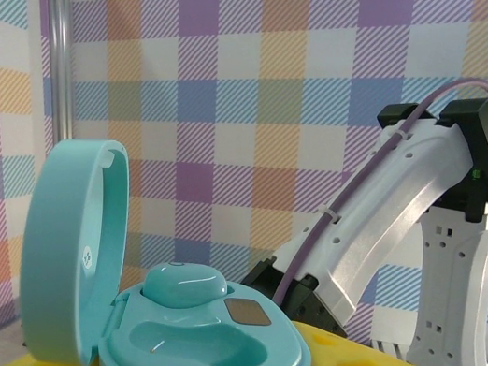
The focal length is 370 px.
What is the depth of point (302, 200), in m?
0.752
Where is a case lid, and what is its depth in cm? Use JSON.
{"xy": [76, 229], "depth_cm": 5.4}
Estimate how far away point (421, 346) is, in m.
0.399
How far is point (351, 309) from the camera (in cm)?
26.8
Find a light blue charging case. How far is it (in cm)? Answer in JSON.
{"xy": [198, 352], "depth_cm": 6.9}
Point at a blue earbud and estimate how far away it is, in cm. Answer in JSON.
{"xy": [175, 285], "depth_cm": 8.4}
